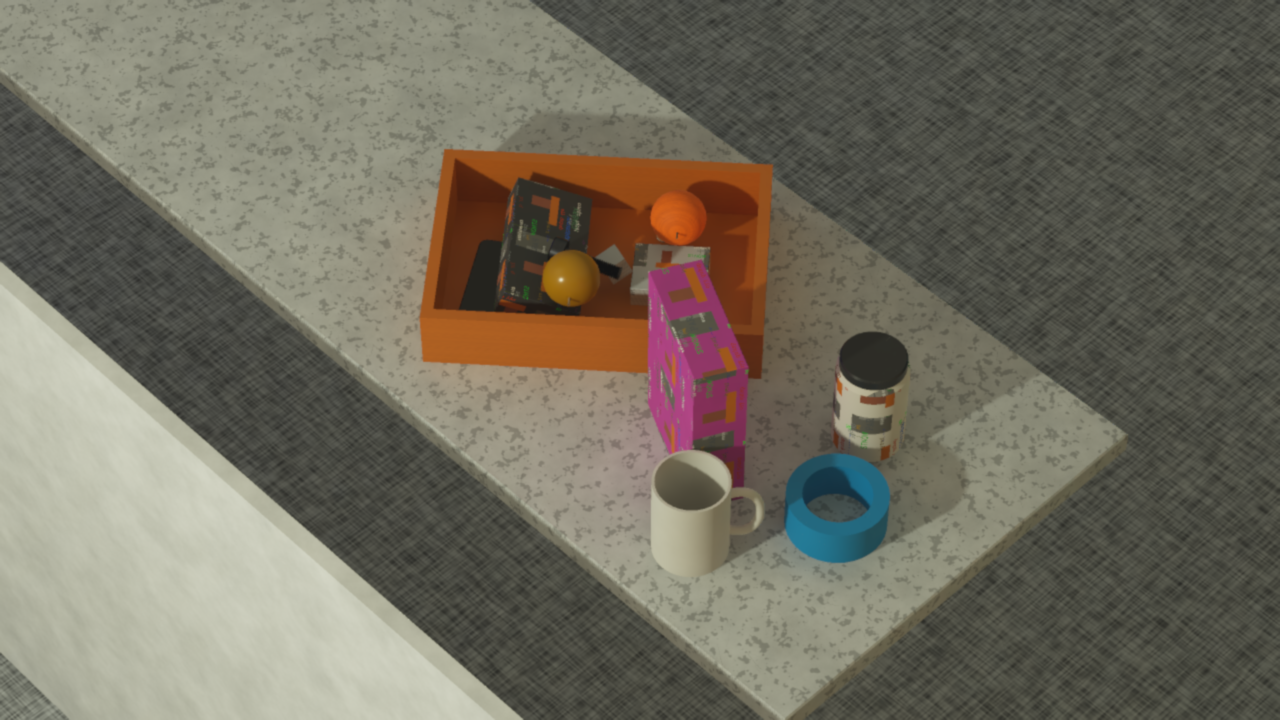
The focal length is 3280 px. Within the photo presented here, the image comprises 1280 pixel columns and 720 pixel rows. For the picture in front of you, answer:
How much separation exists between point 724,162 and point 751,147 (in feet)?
3.995

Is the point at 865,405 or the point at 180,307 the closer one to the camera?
the point at 865,405

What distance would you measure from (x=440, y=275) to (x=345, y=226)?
182mm

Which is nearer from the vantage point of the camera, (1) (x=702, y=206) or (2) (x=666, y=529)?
(2) (x=666, y=529)

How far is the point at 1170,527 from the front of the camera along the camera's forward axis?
451.2cm

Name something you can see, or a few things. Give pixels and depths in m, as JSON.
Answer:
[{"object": "cube", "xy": [616, 260], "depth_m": 3.705}]

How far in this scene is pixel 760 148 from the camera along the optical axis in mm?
4983

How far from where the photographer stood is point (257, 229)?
3.806 m

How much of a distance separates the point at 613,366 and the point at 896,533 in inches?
14.99

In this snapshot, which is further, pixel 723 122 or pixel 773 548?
pixel 723 122

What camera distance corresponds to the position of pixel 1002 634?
439.5 cm

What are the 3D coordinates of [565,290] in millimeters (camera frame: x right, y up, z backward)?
(-83, 77, -3628)

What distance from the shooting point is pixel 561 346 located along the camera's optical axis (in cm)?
363.9

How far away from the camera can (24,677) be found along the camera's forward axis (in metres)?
4.350

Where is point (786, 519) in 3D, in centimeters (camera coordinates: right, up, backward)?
(15.7, -17.1, -350.5)

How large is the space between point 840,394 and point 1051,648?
989 mm

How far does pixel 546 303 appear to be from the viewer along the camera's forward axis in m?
3.662

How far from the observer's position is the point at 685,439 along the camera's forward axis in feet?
11.417
